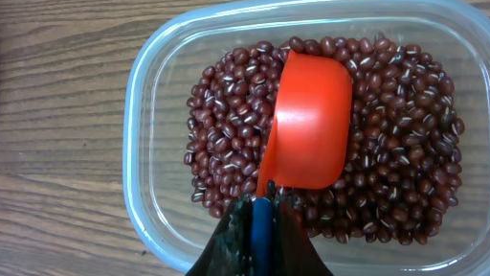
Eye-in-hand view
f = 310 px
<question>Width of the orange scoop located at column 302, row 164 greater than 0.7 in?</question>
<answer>Yes.</answer>
